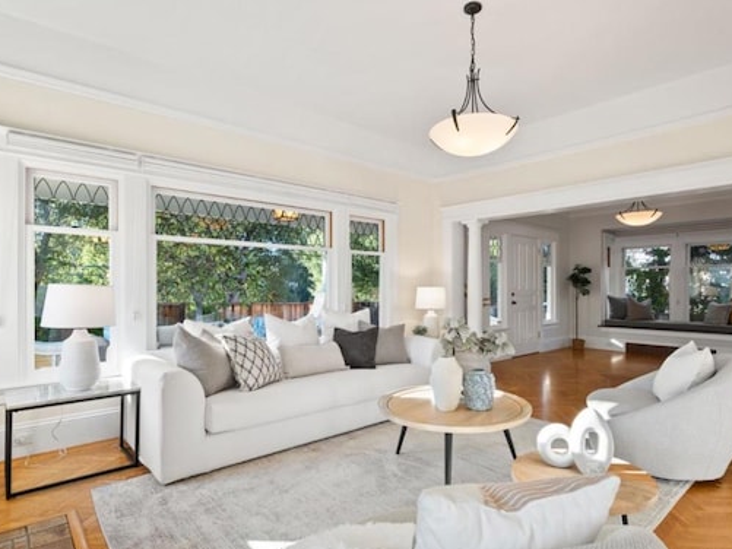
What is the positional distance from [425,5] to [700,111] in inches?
105

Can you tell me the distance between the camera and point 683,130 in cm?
377

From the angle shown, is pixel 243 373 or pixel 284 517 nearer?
pixel 284 517

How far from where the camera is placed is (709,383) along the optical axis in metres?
2.49

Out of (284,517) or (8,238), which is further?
(8,238)

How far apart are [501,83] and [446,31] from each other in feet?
3.32

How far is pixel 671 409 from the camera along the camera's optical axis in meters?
2.45

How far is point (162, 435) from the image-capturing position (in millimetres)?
2672

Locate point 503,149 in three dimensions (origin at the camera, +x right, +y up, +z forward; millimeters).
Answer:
(1654, 1491, 5136)

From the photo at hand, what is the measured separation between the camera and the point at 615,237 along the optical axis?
8.21m

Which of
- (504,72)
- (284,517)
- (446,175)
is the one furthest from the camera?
(446,175)

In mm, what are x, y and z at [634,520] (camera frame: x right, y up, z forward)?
(1393, -1274, 2117)

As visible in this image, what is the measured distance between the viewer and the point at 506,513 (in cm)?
78

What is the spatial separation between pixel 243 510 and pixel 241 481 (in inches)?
14.7

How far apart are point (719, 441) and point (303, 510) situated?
2479 millimetres

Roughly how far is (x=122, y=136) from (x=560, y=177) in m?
4.19

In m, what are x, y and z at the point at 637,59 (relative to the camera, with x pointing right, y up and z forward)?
(2.19, 1.73, 3.38)

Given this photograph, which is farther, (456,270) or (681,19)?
(456,270)

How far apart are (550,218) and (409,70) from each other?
5.34 meters

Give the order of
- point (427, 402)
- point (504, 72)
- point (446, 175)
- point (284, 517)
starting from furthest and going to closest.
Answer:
point (446, 175), point (504, 72), point (427, 402), point (284, 517)

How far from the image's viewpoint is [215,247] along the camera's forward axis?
13.8 feet

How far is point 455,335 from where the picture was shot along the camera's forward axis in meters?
2.81

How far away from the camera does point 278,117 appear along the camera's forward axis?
4461mm
